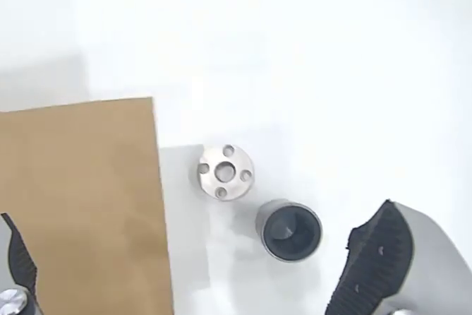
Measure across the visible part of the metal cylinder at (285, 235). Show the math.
Actual span ≈ 5.1 cm
Edge pixels: (278, 258), (296, 202)
Span in pixels = √((296 - 278)² + (258 - 202)²) = 59 px
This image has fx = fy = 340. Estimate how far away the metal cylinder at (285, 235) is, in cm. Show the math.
Depth = focal length · actual span / span in pixels = 340 · 5.1 / 59 = 29.4 cm
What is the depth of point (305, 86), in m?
0.34
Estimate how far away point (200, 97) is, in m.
0.36
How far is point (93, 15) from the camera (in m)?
0.38
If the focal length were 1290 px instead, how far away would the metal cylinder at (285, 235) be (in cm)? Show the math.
Depth = focal length · actual span / span in pixels = 1290 · 5.1 / 59 = 111.5 cm
